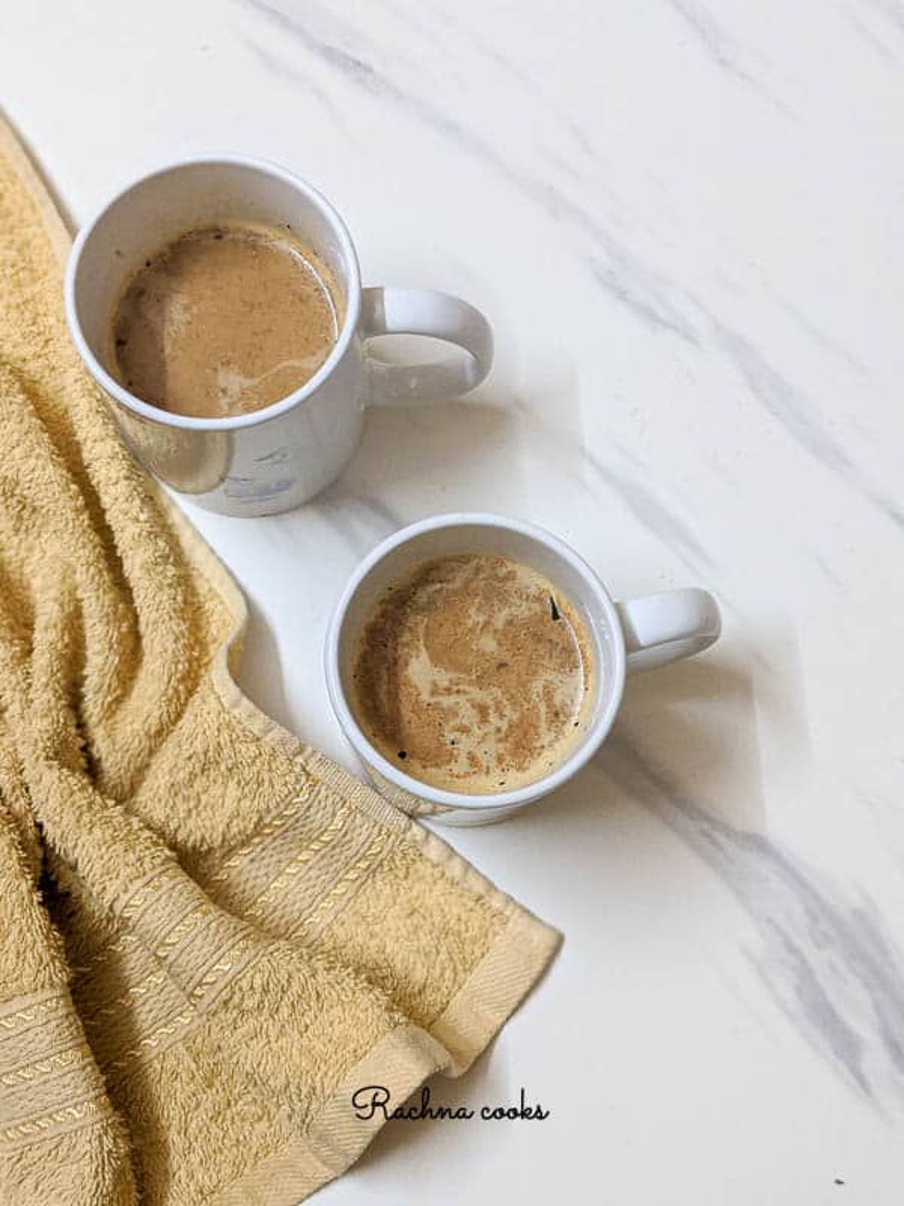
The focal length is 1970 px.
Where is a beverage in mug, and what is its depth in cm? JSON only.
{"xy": [473, 674], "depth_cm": 57.2}
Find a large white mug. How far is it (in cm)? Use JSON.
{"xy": [309, 412], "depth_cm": 54.7}
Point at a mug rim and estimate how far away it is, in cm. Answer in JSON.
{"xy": [238, 418], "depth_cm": 53.6}
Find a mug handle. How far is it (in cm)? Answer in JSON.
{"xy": [425, 323], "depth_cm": 54.9}
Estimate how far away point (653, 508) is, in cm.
61.1
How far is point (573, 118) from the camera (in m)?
0.63
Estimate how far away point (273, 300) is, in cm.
58.7
